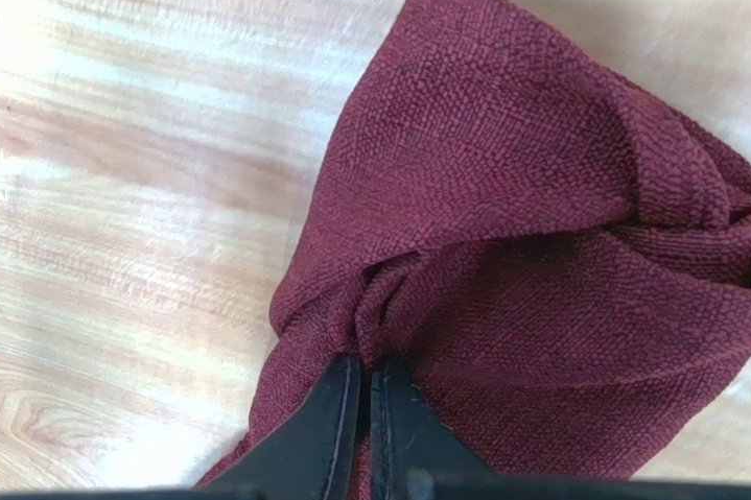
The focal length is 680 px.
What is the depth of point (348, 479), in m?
0.082
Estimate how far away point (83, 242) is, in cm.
17.4
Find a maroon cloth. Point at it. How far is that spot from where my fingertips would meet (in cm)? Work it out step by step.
Where the fingertips would meet: at (360, 373), depth ≈ 14.9 cm
Maroon cloth: at (550, 247), depth ≈ 12.1 cm
Forward = object depth - fingertip depth = 12.1 - 14.9 = -2.8 cm
Right of the fingertips ≈ 3.4 cm
Down from the fingertips ≈ -2.6 cm
Total distance = sqrt(forward^2 + right^2 + down^2) = sqrt((-2.8)^2 + 3.4^2 + (-2.6)^2) = 5.1 cm
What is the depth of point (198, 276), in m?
0.167
